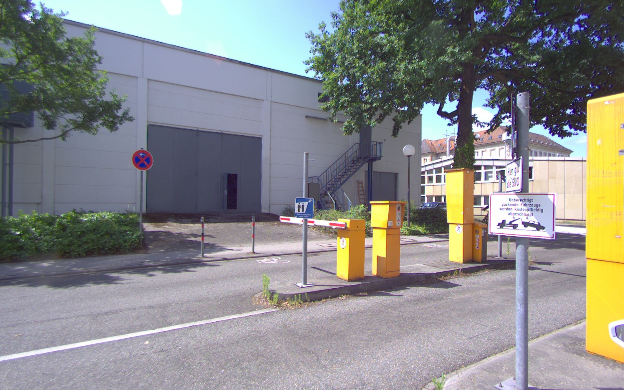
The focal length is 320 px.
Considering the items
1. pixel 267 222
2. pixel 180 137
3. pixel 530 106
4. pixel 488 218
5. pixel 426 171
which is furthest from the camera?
pixel 426 171

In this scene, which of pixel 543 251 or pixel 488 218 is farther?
pixel 543 251

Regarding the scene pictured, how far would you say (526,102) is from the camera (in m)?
2.35

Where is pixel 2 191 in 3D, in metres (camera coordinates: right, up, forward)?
(-11.75, 0.21, 12.05)

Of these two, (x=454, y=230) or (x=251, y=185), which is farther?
(x=251, y=185)

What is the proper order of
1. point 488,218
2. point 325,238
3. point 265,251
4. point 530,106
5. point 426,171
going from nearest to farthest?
point 530,106 → point 488,218 → point 265,251 → point 325,238 → point 426,171

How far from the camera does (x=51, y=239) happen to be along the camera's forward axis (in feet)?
26.4

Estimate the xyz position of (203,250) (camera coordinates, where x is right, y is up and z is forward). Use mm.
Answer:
(-3090, -1430, 8959)

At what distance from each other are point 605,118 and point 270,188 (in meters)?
16.5

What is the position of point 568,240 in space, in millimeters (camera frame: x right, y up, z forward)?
(9729, -1567, 12241)

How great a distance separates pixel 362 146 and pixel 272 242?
13.1 metres

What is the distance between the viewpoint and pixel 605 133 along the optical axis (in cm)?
282

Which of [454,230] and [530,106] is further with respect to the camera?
[454,230]

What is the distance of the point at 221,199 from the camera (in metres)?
17.2

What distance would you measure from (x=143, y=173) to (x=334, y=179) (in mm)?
10792

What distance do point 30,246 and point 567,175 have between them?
34426mm

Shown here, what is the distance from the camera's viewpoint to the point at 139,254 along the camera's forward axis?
840 centimetres

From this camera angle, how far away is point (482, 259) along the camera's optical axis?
7238 millimetres

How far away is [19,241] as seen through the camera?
7.76m

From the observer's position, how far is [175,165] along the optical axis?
52.5 ft

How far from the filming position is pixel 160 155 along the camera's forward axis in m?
15.7

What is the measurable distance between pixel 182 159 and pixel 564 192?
98.9 ft

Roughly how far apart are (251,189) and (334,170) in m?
5.75
